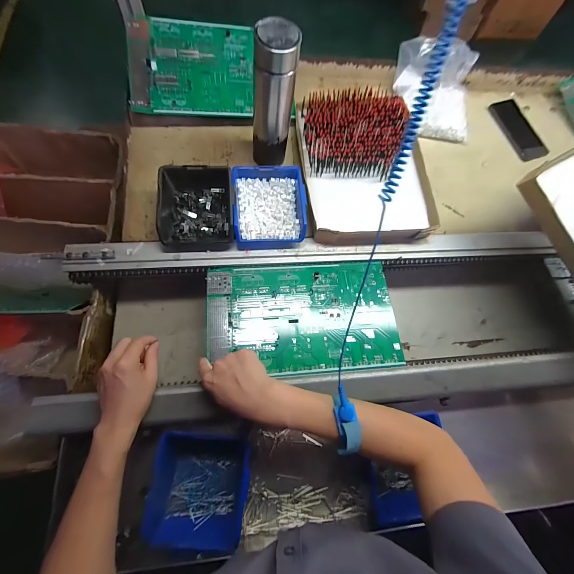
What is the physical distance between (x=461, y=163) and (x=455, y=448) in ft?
1.93

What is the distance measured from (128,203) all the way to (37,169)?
1.127 feet

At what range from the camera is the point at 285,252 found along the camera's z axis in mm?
515

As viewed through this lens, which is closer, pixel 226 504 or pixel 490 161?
pixel 226 504

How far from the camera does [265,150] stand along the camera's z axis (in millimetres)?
574

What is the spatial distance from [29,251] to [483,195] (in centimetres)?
92.4

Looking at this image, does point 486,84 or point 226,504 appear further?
point 486,84

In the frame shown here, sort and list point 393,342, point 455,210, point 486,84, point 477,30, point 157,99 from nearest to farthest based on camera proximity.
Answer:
point 393,342 < point 157,99 < point 455,210 < point 486,84 < point 477,30

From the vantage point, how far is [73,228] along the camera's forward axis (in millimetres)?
544

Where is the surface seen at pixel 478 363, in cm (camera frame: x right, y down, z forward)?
(30.5, 12.2, 47.4)

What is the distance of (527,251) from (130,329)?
735 millimetres

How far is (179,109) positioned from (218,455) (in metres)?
0.60

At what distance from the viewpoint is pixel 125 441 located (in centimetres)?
36.2

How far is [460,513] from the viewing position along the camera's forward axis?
0.27 m

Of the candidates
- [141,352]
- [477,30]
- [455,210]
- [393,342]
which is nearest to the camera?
[141,352]

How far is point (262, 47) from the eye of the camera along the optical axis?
38.6 centimetres

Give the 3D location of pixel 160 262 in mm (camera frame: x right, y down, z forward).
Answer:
(-209, -41, 491)

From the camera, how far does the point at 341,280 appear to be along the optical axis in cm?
51.6

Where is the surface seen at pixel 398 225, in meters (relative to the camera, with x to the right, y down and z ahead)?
(0.207, -0.114, 0.554)

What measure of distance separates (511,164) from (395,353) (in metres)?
0.52

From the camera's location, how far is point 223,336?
0.46m

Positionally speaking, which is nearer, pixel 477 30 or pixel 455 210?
pixel 455 210

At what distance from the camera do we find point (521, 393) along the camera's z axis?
60.1cm
